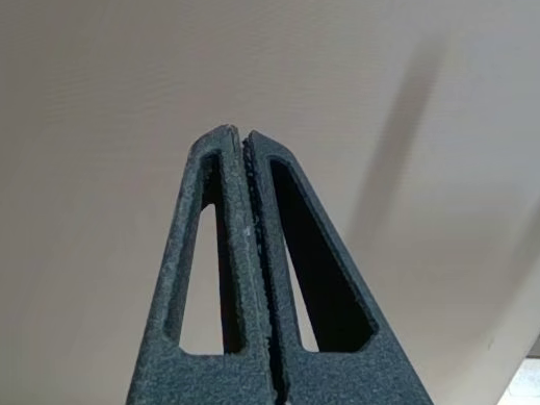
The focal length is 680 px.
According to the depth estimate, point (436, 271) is 72.3 centimetres from the camera.
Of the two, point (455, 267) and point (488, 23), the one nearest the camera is point (488, 23).
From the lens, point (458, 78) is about 56.8 centimetres away.
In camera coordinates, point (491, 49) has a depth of 55.3 centimetres.
